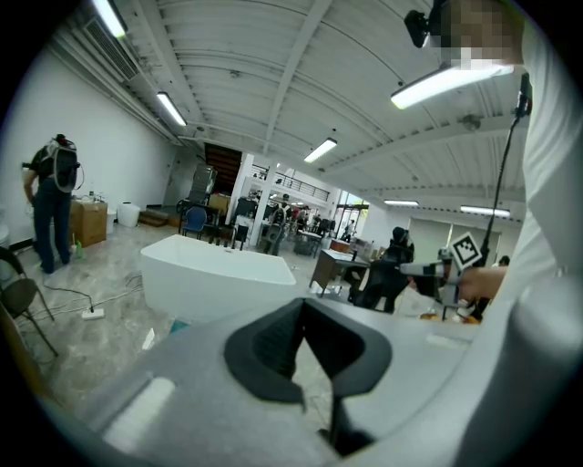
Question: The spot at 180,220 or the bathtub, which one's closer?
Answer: The bathtub.

